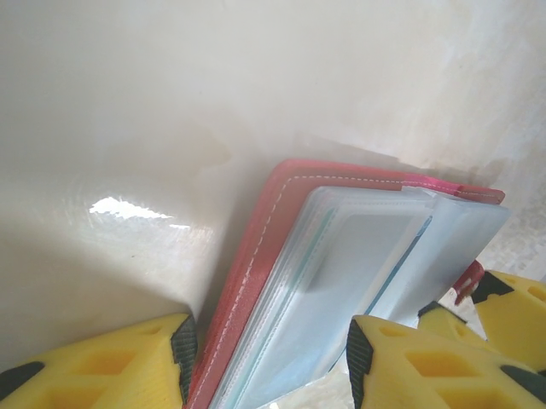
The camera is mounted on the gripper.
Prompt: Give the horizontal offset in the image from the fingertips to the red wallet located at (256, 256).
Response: Left 0.3 centimetres.

